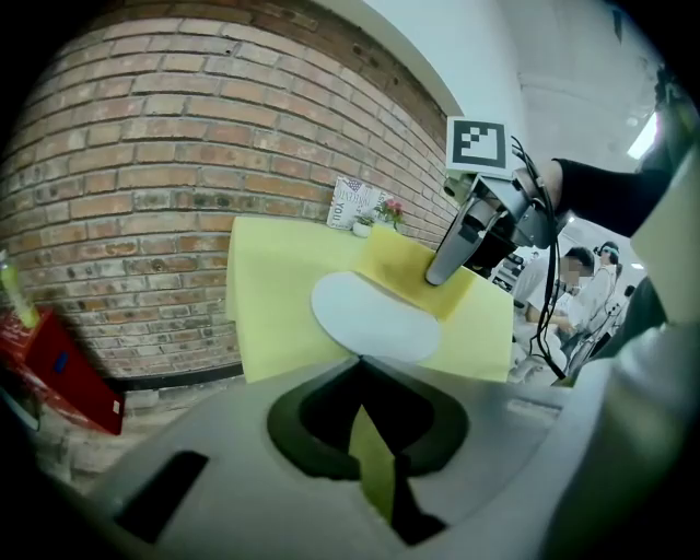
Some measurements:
Operator: Which sits further from the lens, the cloth located at (407, 266) or the surface at (342, 343)? Use a full sentence.
Robot: Of the surface at (342, 343) and the cloth located at (407, 266), the one sitting further away is the cloth located at (407, 266).
Operator: What's the range from the camera to the surface at (325, 335)? Use a full sentence.
Robot: The z-distance from the camera to the surface at (325, 335) is 14.3 cm.
Operator: What's the depth to the surface at (436, 224)? Use a full sentence.
Robot: The surface at (436, 224) has a depth from the camera of 103.7 cm.
Operator: Depth estimate for the surface at (211, 302), please. Use a full sentence.
Robot: The distance between the camera and the surface at (211, 302) comes out to 44.4 cm.
Operator: Find the depth of the surface at (361, 242). Use a full sentence.
Robot: The picture puts the surface at (361, 242) at a depth of 47.1 cm.
Operator: Going by depth from the camera, is the surface at (435, 184) the nearer one relative to the surface at (419, 248)? (Y/N)
Robot: N
Operator: Give me the direct distance from the surface at (435, 184) to the cloth located at (407, 266). Use a full sentence.
Robot: From the surface at (435, 184) to the cloth located at (407, 266) it is 90.1 cm.
